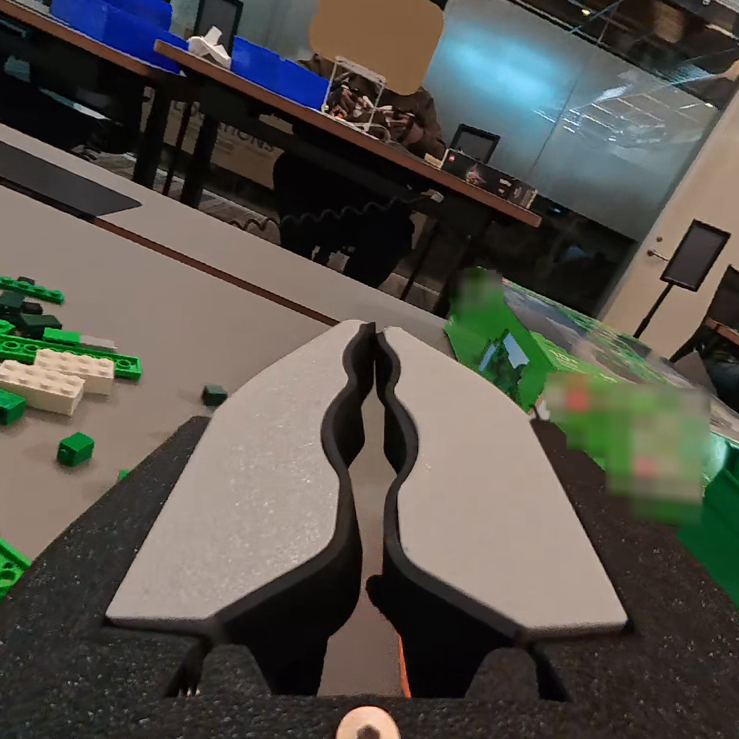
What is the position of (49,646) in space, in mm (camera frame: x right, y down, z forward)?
(-36, 31, 60)

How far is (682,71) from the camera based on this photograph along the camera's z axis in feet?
11.246

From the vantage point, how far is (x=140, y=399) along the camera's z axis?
26.2 centimetres

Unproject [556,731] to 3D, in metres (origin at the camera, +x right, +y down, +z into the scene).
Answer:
(0.017, 0.034, 0.050)

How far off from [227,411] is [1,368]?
7.21 inches

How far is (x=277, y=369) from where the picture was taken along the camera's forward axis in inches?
4.20

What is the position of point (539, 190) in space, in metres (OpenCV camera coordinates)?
(1.190, -1.258, 3.770)

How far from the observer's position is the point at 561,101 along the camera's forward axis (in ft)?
11.585

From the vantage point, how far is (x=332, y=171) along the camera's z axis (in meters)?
1.604

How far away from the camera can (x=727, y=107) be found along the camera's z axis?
338.8 cm

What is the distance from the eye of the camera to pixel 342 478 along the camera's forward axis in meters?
0.083

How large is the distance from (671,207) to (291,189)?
3004 millimetres

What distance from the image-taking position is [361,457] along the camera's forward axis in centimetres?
29.8

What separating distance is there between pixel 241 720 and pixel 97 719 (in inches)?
0.63

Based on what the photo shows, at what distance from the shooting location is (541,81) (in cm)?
349.2

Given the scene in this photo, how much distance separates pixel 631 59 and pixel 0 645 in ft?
13.995
